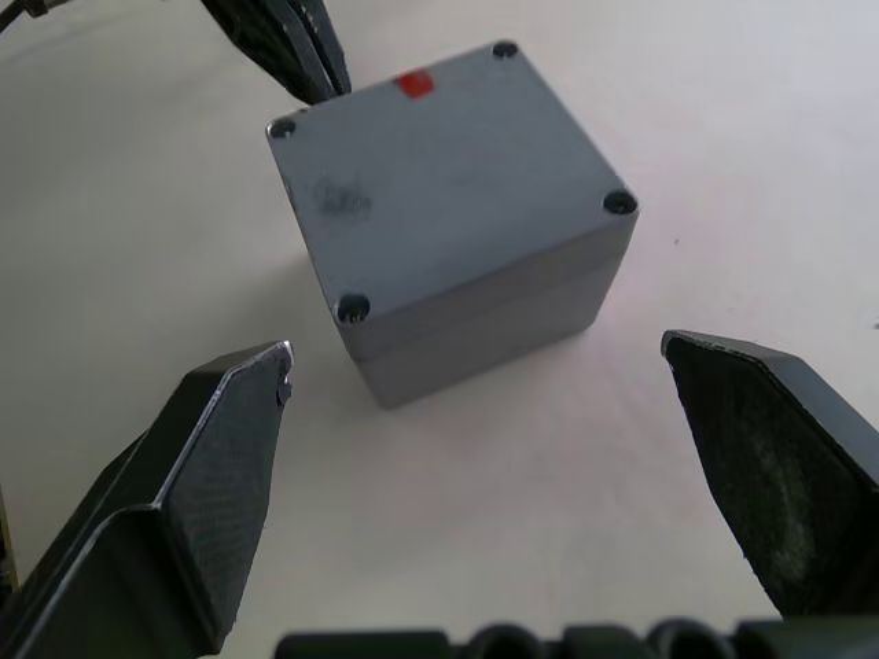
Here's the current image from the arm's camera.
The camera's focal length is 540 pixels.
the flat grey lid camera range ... 128 mm.
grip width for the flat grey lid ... 72 mm.
